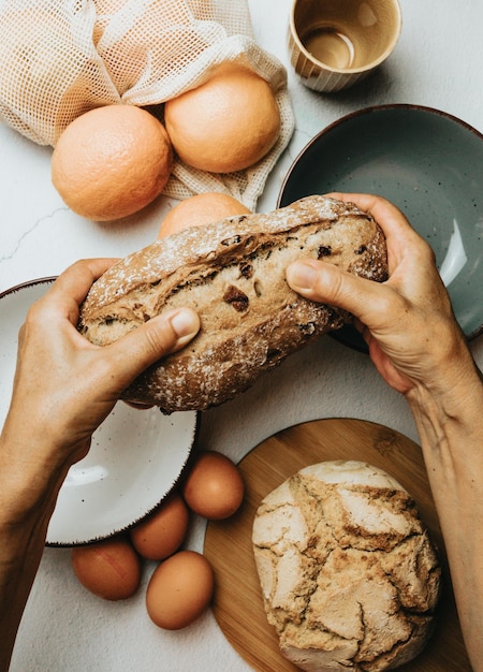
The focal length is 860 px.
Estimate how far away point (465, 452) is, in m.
0.538
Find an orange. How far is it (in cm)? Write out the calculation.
Pixel: (112, 162)
Edge pixels: (60, 194), (164, 129)
Size in pixels = √((164 − 60)² + (194 − 129)²) = 123 px
True size ≈ 8.1 cm
Distance = focal length × true size ÷ size in pixels = 860 × 8.1 ÷ 123 = 56.6 cm
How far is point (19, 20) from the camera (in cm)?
56.0
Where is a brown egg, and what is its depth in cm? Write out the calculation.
Pixel: (179, 589)
Edge pixels: (159, 626), (200, 553)
Size in pixels = √((200 − 159)² + (626 − 553)²) = 84 px
True size ≈ 5.7 cm
Distance = focal length × true size ÷ size in pixels = 860 × 5.7 ÷ 84 = 58.4 cm
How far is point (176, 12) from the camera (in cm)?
56.9
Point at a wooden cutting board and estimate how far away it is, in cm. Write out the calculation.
Pixel: (268, 477)
Edge pixels: (238, 651), (391, 429)
Size in pixels = √((391 − 238)² + (651 − 429)²) = 270 px
True size ≈ 19.0 cm
Distance = focal length × true size ÷ size in pixels = 860 × 19.0 ÷ 270 = 60.5 cm
